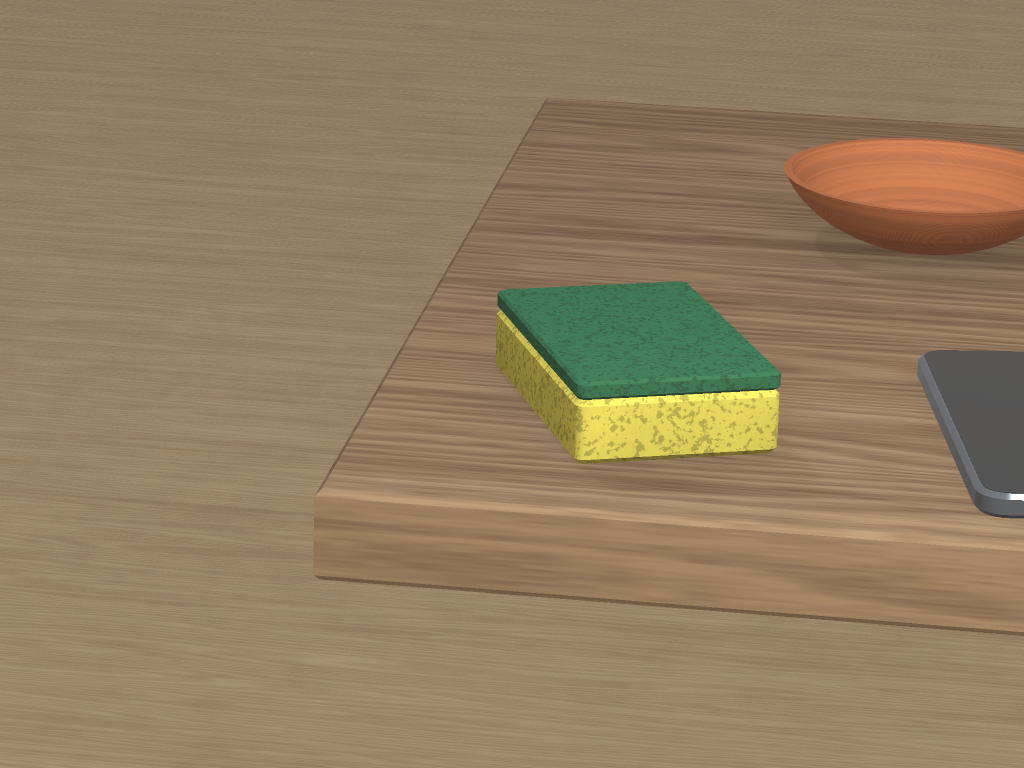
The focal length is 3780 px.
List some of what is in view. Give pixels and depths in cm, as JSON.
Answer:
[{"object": "sponge", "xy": [637, 372], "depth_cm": 119.9}]

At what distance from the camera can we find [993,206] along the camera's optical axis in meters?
1.484

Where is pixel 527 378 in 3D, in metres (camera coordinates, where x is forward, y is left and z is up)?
(1.247, -0.005, 0.002)

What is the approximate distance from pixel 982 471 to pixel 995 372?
0.103 m

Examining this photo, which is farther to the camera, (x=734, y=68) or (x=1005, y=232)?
(x=734, y=68)

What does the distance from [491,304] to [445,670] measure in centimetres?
185.6

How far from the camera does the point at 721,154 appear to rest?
1.576 metres

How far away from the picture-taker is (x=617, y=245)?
1.439 metres

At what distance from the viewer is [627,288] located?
1288 mm

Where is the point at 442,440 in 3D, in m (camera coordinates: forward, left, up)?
(1.216, 0.022, -0.018)

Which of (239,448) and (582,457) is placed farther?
(239,448)

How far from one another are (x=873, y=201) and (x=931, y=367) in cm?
22.3

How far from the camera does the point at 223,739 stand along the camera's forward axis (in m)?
3.045

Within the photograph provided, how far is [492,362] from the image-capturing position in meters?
1.296

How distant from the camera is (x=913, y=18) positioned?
5695 millimetres

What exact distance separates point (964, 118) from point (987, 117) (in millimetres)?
34

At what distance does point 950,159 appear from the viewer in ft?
4.934

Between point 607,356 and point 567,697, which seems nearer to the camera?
point 607,356
